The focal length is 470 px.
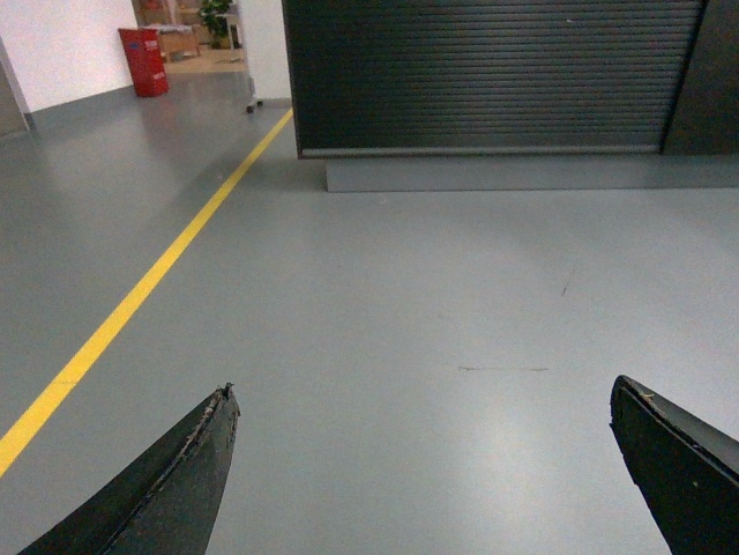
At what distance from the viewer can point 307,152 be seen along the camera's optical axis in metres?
1.68

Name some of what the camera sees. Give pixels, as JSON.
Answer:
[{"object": "white wall", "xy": [69, 45]}, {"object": "red bin", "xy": [143, 60]}]

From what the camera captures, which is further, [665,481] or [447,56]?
[447,56]

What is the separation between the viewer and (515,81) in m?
1.57

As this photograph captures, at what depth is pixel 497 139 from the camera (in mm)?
1664

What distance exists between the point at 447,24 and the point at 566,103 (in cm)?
49.3

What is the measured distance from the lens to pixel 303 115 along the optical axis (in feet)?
5.33

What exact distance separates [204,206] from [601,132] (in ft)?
4.82

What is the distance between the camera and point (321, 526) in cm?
67.1

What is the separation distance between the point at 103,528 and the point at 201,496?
21mm

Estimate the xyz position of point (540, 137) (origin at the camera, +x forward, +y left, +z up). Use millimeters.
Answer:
(1660, -574, 538)

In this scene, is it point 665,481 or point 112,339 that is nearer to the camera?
point 665,481

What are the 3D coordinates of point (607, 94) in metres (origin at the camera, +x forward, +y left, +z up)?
(1.589, -0.783, 0.665)

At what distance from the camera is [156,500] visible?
2.77 inches

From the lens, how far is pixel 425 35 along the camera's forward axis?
58.97 inches

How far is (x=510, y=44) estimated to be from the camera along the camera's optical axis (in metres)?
1.51

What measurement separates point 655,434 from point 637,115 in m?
1.87

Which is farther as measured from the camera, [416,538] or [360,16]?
[360,16]
